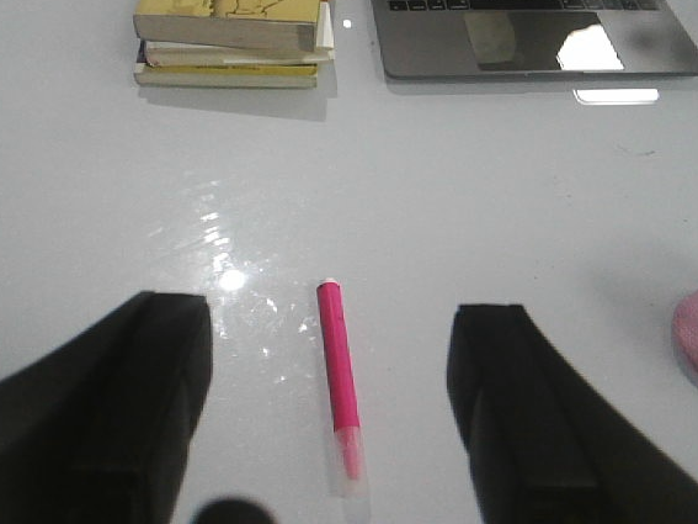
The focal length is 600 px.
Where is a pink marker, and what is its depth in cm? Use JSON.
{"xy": [330, 298], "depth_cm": 39.4}
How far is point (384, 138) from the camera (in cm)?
49.7
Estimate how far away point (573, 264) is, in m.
0.44
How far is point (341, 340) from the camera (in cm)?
38.1
